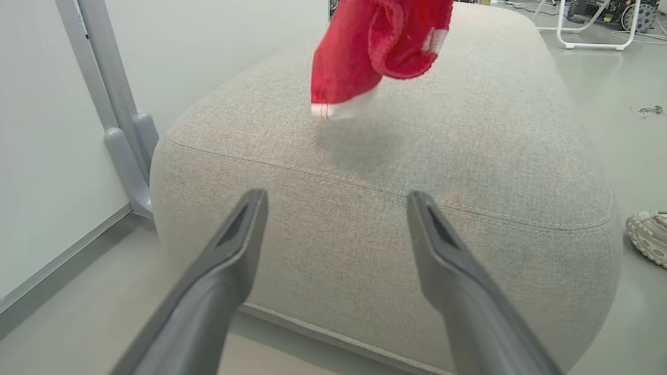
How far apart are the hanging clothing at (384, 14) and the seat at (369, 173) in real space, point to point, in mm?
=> About 148 millimetres.
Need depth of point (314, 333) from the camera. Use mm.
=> Roughly 464 millimetres.
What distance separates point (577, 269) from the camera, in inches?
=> Roughly 12.2 inches.
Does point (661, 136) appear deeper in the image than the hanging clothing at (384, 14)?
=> yes
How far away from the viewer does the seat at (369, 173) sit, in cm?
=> Maybe 35.1 centimetres.
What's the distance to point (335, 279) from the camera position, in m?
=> 0.379 metres, roughly.
